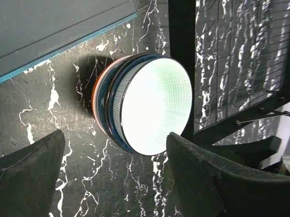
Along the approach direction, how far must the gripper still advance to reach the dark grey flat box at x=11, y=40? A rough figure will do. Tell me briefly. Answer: Approx. 9 cm.
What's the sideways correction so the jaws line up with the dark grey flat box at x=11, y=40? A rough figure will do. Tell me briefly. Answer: Should be 10 cm left.
